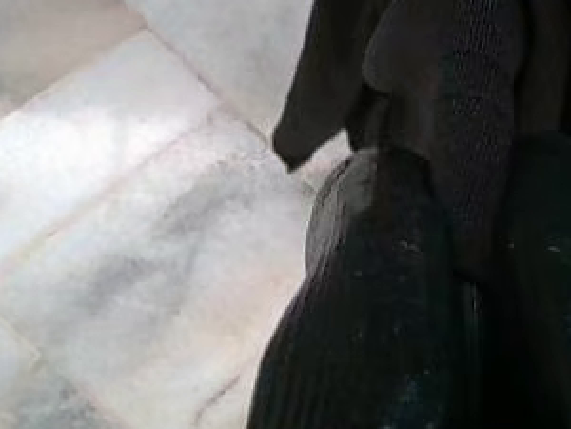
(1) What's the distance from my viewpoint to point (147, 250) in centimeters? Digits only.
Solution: 70.4
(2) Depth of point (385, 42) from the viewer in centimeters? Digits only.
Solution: 10.7
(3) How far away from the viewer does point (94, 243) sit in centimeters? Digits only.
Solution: 70.5
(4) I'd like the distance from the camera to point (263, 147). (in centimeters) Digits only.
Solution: 70.9
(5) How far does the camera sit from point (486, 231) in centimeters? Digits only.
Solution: 7.2
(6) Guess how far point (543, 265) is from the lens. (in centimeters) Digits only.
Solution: 6.3
